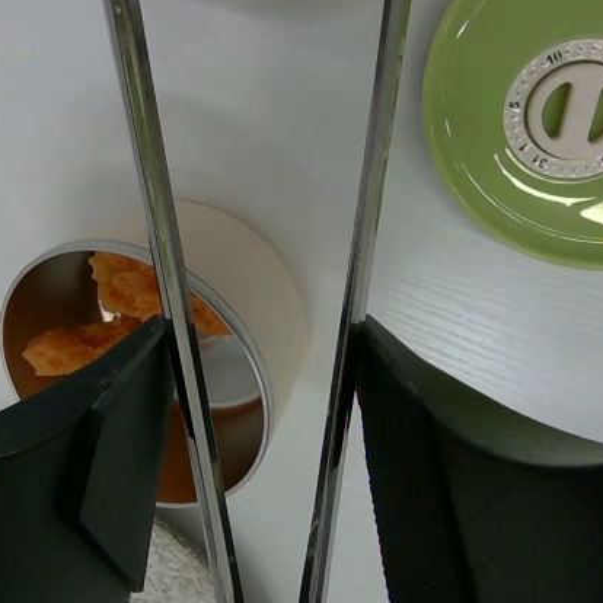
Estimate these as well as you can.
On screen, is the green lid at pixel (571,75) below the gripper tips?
No.

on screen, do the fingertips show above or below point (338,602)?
Above.

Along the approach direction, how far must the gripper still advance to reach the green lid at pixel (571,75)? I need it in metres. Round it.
Approximately 0.07 metres.

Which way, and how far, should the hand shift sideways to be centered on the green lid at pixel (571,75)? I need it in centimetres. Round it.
Right: 9 centimetres.

